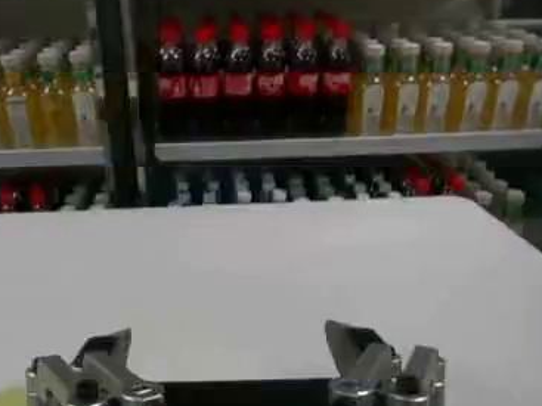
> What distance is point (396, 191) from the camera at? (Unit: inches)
49.6 in
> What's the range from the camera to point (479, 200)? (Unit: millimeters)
1213 mm
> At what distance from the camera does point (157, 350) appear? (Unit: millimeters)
363 mm
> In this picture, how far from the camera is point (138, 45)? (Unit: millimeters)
943 mm
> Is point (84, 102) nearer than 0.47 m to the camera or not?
no
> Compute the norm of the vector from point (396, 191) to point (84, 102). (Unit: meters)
0.770 m
